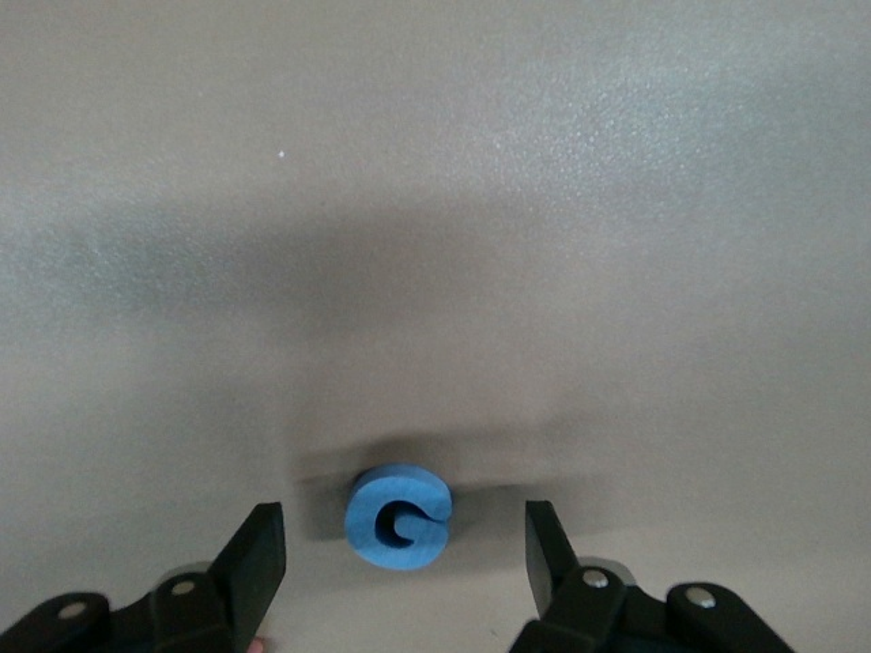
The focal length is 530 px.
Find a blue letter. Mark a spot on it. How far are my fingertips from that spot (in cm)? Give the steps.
Where the fingertips would meet: pixel (404, 520), depth ≈ 16.4 cm
Blue letter: pixel (398, 517), depth ≈ 15.3 cm
Forward = object depth - fingertip depth = 15.3 - 16.4 = -1.1 cm
Right of the fingertips ≈ -0.1 cm
Down from the fingertips ≈ -0.5 cm
Distance = √(forward² + right² + down²) = √((-1.1)² + (-0.1)² + (-0.5)²) = 1.2 cm
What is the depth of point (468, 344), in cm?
14.7
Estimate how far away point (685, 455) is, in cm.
15.6
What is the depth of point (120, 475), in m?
0.156
